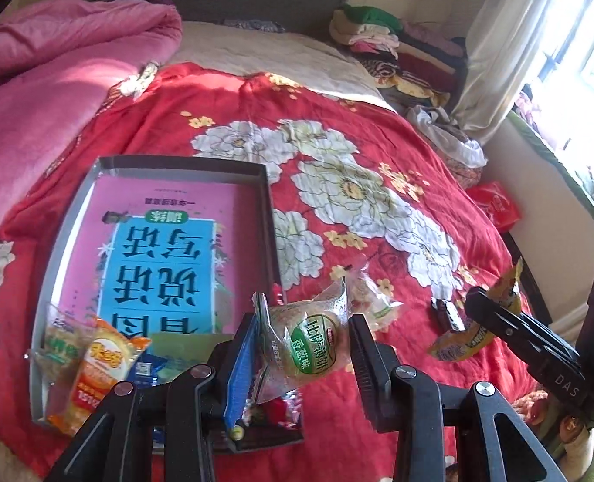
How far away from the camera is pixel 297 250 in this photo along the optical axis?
0.970 feet

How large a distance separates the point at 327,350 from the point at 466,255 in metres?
0.393

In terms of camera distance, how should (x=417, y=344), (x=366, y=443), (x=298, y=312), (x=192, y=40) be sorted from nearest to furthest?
(x=298, y=312), (x=366, y=443), (x=417, y=344), (x=192, y=40)

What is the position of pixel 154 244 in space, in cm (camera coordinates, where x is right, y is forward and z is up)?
(-14.6, 24.9, -0.3)

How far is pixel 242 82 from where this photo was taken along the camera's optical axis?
57.0 cm

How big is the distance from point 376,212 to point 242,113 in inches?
12.03

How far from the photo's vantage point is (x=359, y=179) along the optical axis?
16.00 inches

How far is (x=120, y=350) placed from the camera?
0.466 ft

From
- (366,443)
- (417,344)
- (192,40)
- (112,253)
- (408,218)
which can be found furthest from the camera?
(192,40)

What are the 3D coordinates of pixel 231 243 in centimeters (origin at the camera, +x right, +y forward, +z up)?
(-6.9, 27.7, -0.3)

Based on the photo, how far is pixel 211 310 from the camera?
8.99 inches

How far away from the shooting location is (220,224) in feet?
0.943

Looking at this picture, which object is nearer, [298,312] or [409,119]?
[298,312]

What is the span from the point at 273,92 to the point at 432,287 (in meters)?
0.513

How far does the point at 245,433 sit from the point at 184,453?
0.447 feet

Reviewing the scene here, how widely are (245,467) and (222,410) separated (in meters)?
0.159

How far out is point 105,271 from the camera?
21.3cm

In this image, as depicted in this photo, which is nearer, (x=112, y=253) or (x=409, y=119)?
(x=112, y=253)

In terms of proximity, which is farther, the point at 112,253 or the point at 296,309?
the point at 112,253

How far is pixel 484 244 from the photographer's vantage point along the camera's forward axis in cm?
39.1

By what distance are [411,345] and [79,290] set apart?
0.347 meters

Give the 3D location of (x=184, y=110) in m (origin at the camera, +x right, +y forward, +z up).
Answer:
(-0.198, 0.401, 0.229)

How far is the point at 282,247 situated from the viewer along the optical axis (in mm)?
297
